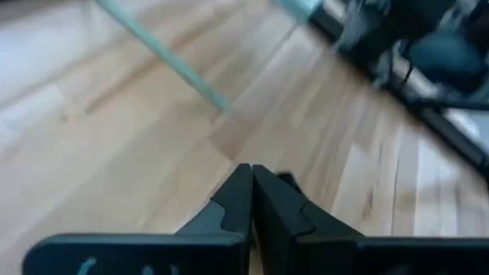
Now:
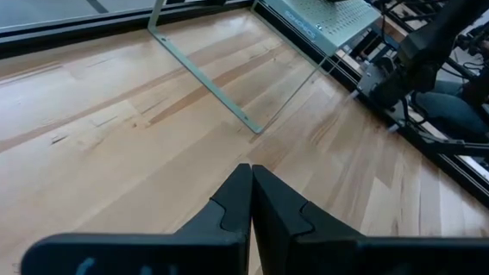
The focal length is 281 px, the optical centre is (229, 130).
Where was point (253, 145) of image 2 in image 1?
[217, 123]
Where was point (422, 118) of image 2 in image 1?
[407, 69]
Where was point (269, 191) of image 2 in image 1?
on the gripper
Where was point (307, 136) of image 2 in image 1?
[280, 104]
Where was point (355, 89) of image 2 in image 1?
[338, 39]
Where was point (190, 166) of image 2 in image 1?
[138, 160]
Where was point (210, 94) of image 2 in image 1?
[165, 64]
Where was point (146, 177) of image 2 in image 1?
[82, 182]
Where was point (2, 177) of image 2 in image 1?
out of view
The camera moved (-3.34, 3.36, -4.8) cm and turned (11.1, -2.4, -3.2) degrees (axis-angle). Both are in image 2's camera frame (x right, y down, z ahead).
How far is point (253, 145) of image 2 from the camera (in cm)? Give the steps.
Same point in image 1: (217, 123)
Lens distortion: small
Corrected for the turn = (217, 123) rotated by (-11.1, 2.4, 3.2) degrees = (228, 178)
Shift in y = 178 - 145 = 33 px
Pixels from centre = 178 - 130 = 48 px
Depth = (focal length * move down - pixels from centre * move ahead) / shift = (281 * 3.36 - 48 * (-4.8)) / 33 = (944.16 - (-230.4)) / 33 = 1174.56 / 33 = 35.6 cm
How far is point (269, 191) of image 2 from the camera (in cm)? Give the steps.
Same point in image 1: it moves with the camera, so can't triangulate
Depth by eye: about 8.1 cm
